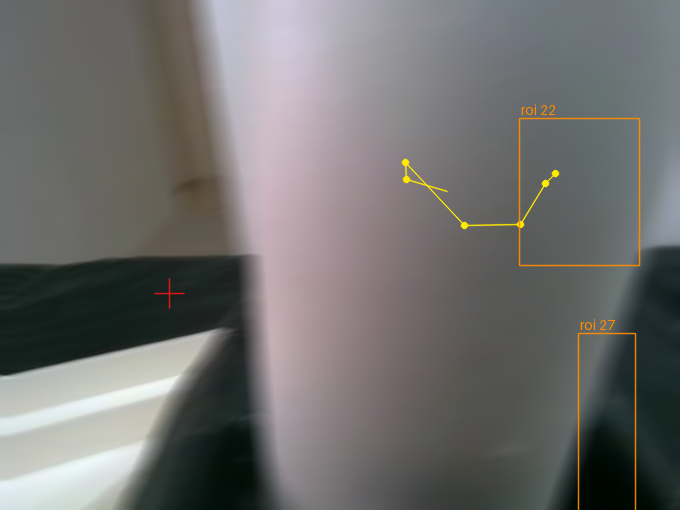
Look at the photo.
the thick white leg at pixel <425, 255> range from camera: 0.05m
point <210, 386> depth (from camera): 0.06m
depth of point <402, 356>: 0.05m
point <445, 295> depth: 0.05m
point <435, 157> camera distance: 0.05m
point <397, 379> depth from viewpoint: 0.06m
